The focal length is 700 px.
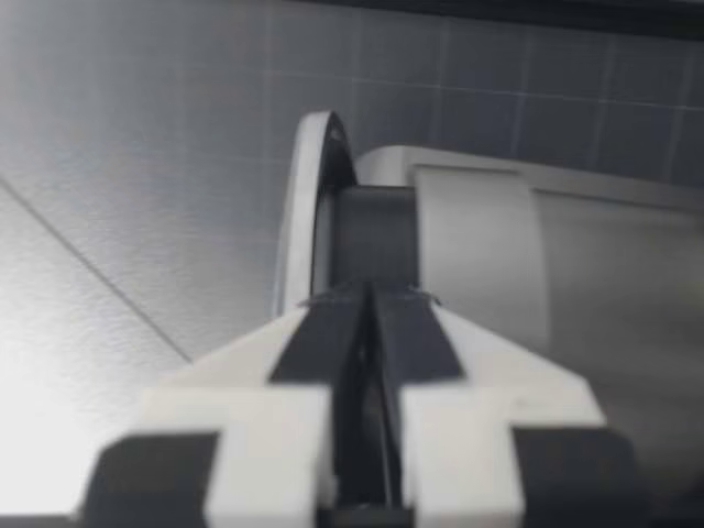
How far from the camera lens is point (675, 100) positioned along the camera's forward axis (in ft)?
1.31

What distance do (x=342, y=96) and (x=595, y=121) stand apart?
5.75 inches

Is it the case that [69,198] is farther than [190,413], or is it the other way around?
[69,198]

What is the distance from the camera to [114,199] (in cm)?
41.4

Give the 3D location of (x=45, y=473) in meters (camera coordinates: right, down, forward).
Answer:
(-0.226, 0.148, 0.483)

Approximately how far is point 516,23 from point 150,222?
0.787 feet

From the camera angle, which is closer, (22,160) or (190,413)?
(190,413)

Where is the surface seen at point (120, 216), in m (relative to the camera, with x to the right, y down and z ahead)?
(-0.151, -0.026, 0.417)

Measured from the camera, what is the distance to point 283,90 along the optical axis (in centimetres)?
39.6

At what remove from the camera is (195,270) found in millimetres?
431

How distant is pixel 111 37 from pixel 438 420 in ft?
1.24

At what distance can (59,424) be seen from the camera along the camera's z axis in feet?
1.54

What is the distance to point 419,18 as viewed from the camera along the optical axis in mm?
383

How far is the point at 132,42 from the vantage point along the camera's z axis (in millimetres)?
384

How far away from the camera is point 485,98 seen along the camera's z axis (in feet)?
1.32

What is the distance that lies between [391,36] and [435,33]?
0.02 meters

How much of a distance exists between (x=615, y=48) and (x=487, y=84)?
0.236ft

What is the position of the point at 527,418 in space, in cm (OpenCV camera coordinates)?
(1.4, 1.4, 6.3)

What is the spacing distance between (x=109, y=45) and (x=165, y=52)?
0.03 m

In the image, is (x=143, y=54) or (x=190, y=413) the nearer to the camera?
(x=190, y=413)

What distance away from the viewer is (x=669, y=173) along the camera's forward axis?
414 mm
